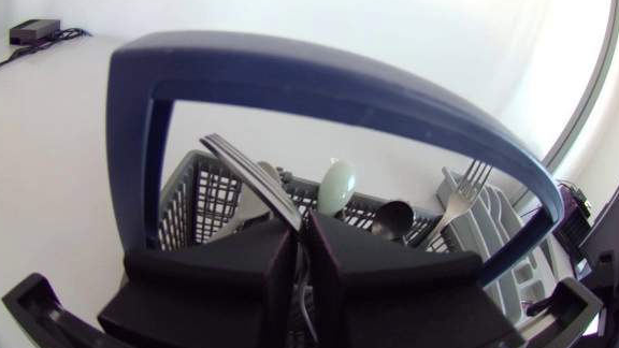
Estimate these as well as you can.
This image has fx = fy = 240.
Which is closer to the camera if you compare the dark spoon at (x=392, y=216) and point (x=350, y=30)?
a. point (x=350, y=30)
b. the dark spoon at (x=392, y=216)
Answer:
b
